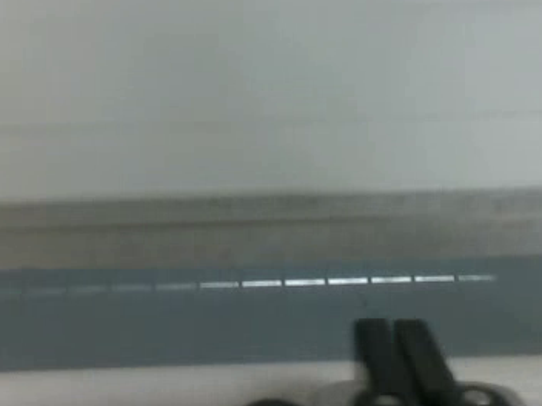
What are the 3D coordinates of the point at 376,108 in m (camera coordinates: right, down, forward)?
(0.029, -0.026, 0.256)

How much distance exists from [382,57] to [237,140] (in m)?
0.047

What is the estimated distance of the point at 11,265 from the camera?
0.900ft

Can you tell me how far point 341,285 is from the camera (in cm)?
52.7

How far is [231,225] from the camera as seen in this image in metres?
0.261

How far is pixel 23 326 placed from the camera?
1.674 feet

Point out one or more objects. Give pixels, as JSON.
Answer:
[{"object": "dark door glass", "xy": [59, 317]}]

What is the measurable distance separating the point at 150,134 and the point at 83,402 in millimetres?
73

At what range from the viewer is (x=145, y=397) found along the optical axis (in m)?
0.243

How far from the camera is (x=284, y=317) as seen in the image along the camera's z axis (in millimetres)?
520

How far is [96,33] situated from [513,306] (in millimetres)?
334

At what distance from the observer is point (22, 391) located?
0.791 ft

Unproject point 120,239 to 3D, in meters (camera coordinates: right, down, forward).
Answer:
(-0.043, 0.010, 0.265)

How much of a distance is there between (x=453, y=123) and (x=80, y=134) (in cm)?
10.2

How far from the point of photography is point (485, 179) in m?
0.251
